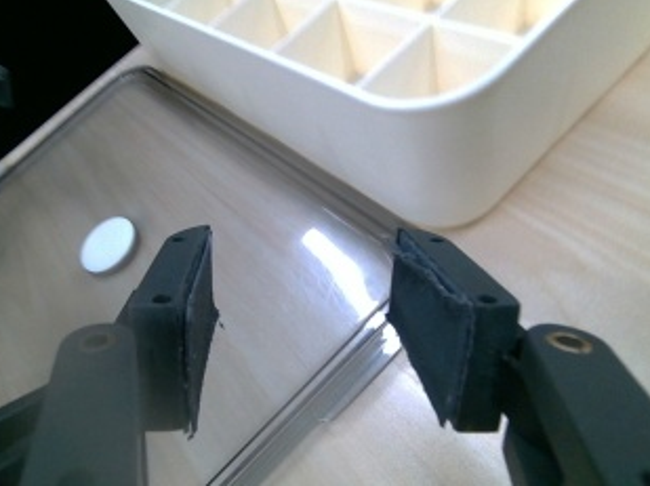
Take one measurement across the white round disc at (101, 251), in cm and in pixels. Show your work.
Physical size ≈ 3.5 cm
Endpoints: (85, 268), (129, 223)
Size in pixels = √((129 - 85)² + (268 - 223)²) = 63 px
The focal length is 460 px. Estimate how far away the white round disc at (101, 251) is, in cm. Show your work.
Depth = focal length · physical size / size in pixels = 460 · 3.5 / 63 = 25.6 cm
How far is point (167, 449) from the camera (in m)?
0.182
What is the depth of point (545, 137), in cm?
17.2
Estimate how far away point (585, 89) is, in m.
0.172
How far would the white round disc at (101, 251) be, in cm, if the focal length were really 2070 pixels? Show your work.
Depth = focal length · physical size / size in pixels = 2070 · 3.5 / 63 = 115.0 cm
